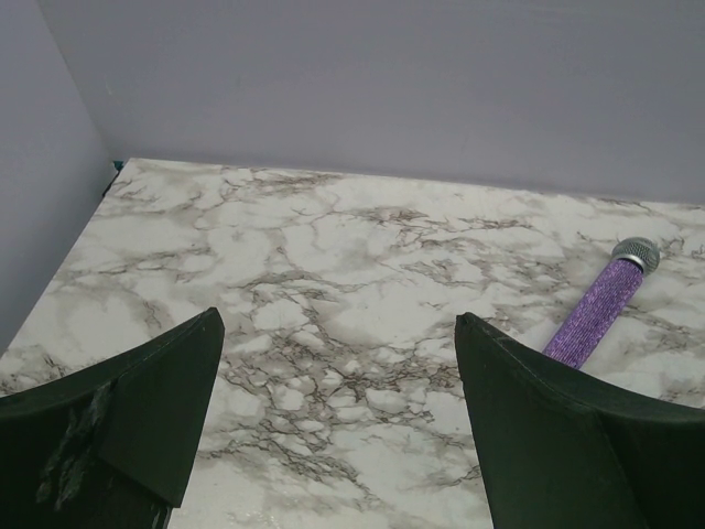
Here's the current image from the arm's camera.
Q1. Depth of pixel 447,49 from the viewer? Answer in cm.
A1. The camera is separated from pixel 447,49 by 50.0 cm.

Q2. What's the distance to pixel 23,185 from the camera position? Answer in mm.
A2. From where the picture was taken, pixel 23,185 is about 484 mm away.

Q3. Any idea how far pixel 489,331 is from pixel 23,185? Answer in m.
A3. distance from pixel 489,331 to pixel 23,185 is roughly 0.562 m

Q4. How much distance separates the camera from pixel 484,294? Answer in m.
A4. The depth of pixel 484,294 is 0.506 m.

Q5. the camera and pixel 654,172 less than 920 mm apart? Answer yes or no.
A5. Yes

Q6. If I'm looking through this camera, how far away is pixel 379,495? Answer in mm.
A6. Pixel 379,495 lies at roughly 364 mm from the camera.

